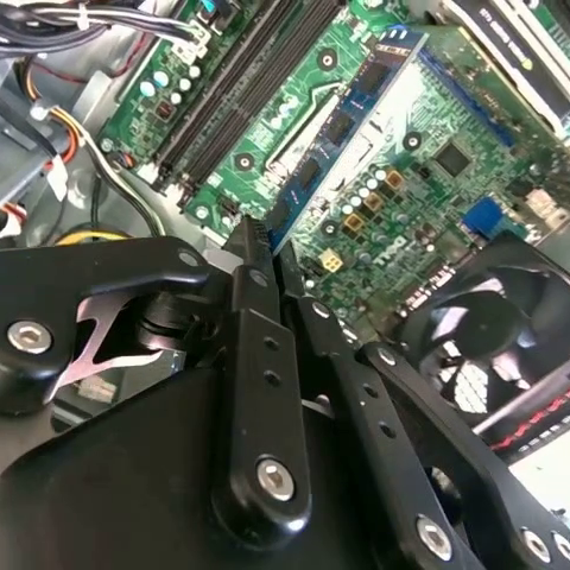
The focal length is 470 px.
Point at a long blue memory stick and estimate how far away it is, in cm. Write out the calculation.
Pixel: (400, 44)
Edges: (268, 232), (410, 30)
Apparent span = sqrt((410 - 268)^2 + (232 - 30)^2) = 247 px
Real span: about 7.6 cm
Distance = focal length * real span / apparent span = 470 * 7.6 / 247 = 14.5 cm
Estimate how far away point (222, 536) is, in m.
0.06
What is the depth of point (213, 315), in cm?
11.4
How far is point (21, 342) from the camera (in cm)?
7.2
